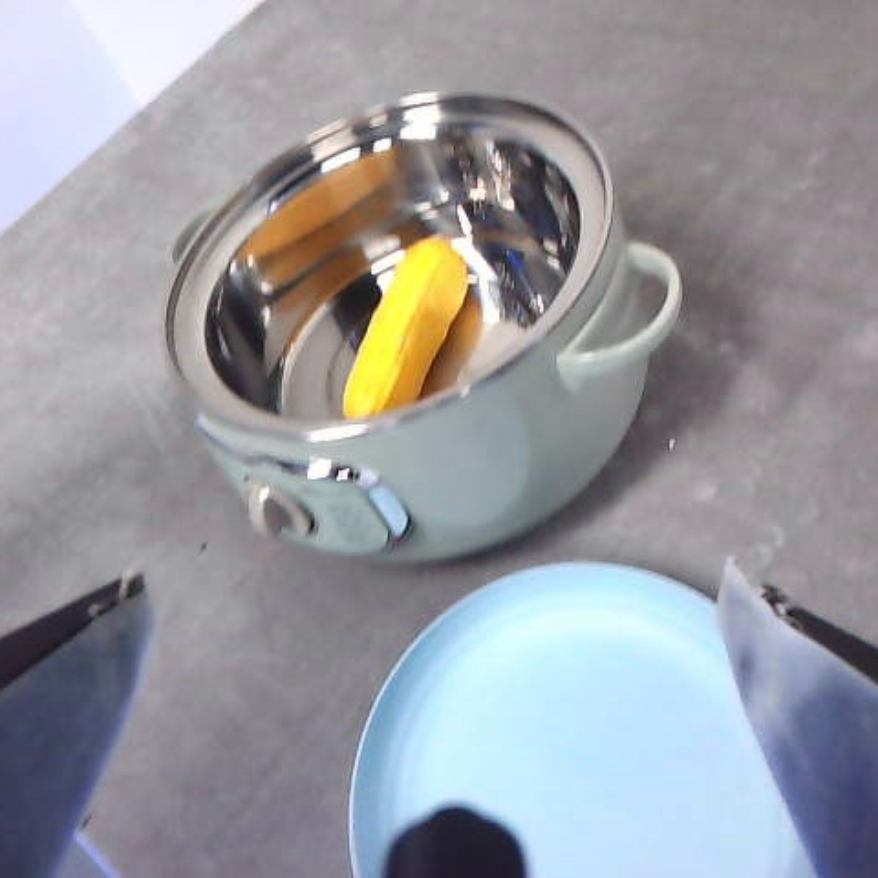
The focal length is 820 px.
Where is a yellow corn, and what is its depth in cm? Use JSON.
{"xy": [405, 330], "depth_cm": 44.7}
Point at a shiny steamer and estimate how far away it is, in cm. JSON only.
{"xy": [447, 467], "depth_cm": 36.6}
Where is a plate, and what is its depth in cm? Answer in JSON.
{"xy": [577, 730], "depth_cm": 37.6}
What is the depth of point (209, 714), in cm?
44.5
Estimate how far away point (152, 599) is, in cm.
50.3
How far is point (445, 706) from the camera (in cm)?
39.9
